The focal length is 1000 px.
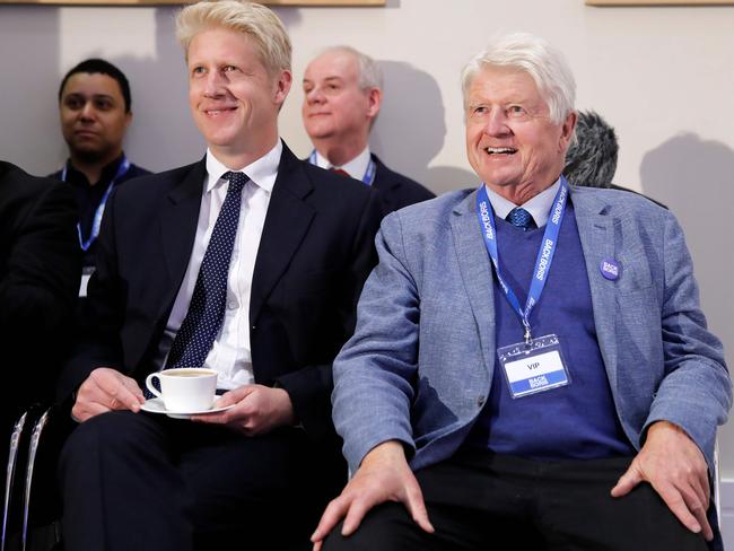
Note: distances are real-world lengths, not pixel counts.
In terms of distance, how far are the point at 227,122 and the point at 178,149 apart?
1543 mm

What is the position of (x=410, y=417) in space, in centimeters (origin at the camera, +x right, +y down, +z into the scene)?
(10, 32, 229)

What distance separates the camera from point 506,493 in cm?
208

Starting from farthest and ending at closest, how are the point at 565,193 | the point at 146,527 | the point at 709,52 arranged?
1. the point at 709,52
2. the point at 565,193
3. the point at 146,527

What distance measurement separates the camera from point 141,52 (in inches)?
159

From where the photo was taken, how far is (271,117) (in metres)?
2.71

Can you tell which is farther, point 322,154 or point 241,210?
point 322,154

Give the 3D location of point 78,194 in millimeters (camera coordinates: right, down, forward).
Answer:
(-1189, -333, 4133)

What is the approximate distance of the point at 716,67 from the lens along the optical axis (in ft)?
12.6

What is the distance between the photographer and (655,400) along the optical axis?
7.09 ft

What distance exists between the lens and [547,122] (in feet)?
7.84

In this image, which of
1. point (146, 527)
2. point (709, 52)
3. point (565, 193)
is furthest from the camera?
point (709, 52)

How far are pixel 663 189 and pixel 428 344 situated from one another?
1.99 m

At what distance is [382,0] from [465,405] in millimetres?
2163

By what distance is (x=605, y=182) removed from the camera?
3271 mm

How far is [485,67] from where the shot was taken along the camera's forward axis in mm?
2393

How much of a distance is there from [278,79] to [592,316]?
1087mm

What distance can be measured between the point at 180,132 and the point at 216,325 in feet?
5.86

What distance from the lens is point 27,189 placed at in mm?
2682

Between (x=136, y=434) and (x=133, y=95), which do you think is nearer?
(x=136, y=434)

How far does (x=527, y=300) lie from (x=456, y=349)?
0.63ft

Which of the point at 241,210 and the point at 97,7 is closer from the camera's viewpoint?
the point at 241,210

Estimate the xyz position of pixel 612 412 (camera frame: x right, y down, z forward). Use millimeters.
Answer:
(535, 299, 2184)
